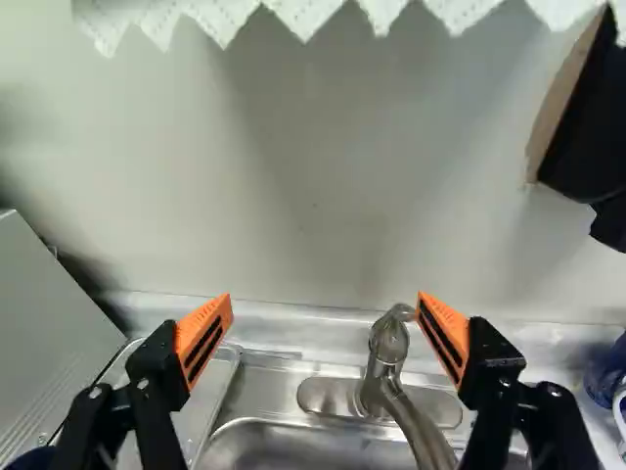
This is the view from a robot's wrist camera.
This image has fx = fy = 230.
[request] Checking: how far is the surface at (456, 409) from my camera right now? Use millimeters. A rough figure will do.
[reply] 368 millimeters
[request] I want to know how far the tray at (224, 378) is from the camera. Use millimeters. A rough figure will do.
[reply] 420 millimeters
[request] Determine the distance from the faucet at (389, 344) to the surface at (456, 409). Use millimeters. A rough figure will do.
[reply] 221 millimeters
[request] Estimate the distance from the camera to the surface at (77, 141). Use millimeters. A rough figure will do.
[reply] 293 millimeters
[request] Which has the larger depth value, the faucet at (389, 344) or the surface at (249, 256)?
[reply] the surface at (249, 256)
[request] ok so the surface at (193, 365) and the surface at (269, 123), which one is further away from the camera in this shot
[reply] the surface at (269, 123)
[request] Going by depth from the camera, is the surface at (348, 106) the nearer one relative to the surface at (569, 280)? Reply YES or NO.
[reply] YES
[request] How far from the tray at (224, 378) is the surface at (249, 256)? Use millimeters. A rough figure will do.
[reply] 234 millimeters
